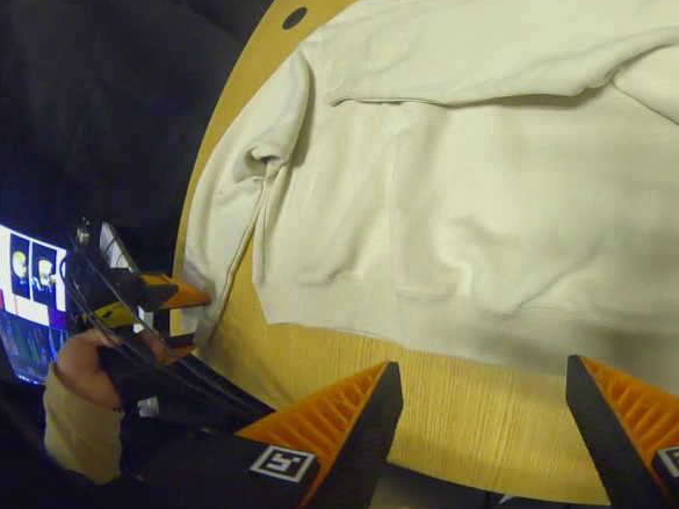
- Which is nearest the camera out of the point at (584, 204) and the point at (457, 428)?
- The point at (584, 204)
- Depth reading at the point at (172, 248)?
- Roughly 122.0cm
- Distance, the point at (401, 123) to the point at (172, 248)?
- Roughly 112.2cm
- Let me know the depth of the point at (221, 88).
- Roughly 89.3cm
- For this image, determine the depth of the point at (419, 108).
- Roughly 29.8cm
